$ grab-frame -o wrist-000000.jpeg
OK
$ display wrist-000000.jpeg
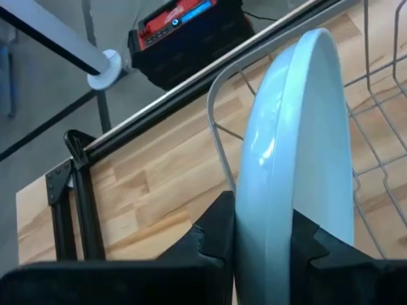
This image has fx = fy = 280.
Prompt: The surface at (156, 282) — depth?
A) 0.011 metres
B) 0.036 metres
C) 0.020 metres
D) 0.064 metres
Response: B

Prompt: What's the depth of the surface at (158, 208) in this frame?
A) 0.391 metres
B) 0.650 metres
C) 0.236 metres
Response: A

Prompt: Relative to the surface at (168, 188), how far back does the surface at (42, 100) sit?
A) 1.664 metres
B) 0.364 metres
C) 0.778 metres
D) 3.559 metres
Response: A

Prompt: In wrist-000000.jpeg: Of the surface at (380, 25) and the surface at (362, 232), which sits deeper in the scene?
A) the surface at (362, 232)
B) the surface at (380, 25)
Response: B

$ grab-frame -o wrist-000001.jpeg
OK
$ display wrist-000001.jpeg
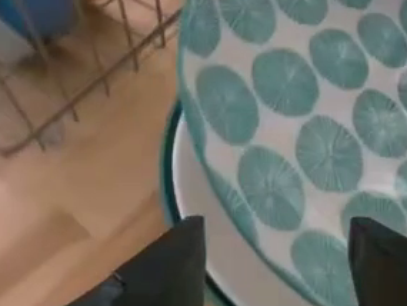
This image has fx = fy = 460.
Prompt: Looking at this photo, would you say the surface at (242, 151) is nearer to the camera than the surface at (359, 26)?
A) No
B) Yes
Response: B

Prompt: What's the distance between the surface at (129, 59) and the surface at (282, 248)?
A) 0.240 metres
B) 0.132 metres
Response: A

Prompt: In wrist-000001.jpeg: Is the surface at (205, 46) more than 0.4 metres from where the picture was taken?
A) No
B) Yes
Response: A

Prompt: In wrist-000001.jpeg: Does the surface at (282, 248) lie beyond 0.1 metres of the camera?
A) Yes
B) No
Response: A

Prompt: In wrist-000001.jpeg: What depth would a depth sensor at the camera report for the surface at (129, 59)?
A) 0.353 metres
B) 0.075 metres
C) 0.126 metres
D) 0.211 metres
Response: A

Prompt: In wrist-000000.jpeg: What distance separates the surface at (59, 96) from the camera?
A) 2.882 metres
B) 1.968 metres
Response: B

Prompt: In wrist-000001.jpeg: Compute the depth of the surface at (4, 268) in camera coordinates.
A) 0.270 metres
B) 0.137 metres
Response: A

